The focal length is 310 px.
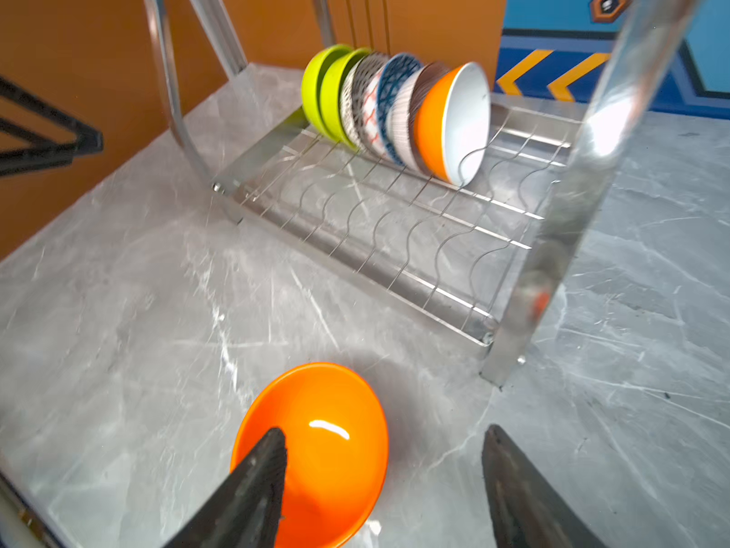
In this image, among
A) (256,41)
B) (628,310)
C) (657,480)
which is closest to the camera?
(657,480)

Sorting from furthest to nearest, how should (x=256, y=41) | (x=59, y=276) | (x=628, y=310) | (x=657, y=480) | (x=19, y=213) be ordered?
(x=256, y=41) → (x=19, y=213) → (x=59, y=276) → (x=628, y=310) → (x=657, y=480)

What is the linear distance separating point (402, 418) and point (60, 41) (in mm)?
742

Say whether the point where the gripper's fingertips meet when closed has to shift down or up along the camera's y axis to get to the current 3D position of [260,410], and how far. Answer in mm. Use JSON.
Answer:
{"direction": "down", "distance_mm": 50}

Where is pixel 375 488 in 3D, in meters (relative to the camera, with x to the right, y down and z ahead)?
(0.007, 0.129, 0.201)

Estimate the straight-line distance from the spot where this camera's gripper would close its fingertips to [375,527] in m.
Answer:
0.191

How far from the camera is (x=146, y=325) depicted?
1.234 ft

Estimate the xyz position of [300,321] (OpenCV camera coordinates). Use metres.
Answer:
(-0.070, 0.048, 0.341)

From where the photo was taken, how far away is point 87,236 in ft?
1.592

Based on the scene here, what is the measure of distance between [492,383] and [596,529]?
0.109m

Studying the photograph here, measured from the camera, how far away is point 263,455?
0.274 ft

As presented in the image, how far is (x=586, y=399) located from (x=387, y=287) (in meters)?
0.205

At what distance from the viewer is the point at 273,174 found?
0.490m

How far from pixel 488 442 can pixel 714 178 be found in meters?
0.481

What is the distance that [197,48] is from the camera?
0.694 meters

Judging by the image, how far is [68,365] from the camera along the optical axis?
14.40 inches

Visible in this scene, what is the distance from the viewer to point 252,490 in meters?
0.076

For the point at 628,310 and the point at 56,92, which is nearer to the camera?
the point at 628,310

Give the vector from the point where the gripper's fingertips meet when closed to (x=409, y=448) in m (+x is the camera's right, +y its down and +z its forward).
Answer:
(0.031, 0.087, 0.162)

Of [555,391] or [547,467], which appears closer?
[547,467]

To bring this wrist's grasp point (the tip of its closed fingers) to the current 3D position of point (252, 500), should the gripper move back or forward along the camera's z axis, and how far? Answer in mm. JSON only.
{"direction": "back", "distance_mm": 20}

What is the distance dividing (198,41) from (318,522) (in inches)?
33.98

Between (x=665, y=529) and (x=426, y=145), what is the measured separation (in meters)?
0.339

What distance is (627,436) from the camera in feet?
0.757

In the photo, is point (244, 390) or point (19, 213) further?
point (19, 213)

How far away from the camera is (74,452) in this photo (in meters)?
0.311

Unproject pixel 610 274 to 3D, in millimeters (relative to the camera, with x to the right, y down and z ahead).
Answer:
(254, 0, 302)
